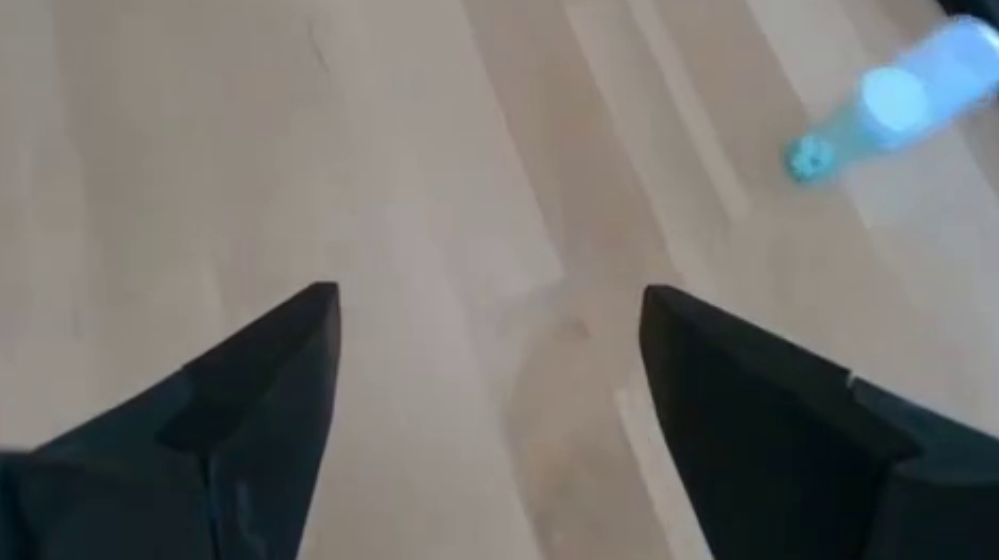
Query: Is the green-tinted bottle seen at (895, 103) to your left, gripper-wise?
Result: No
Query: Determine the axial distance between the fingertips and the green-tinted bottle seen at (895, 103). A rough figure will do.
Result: About 16 centimetres
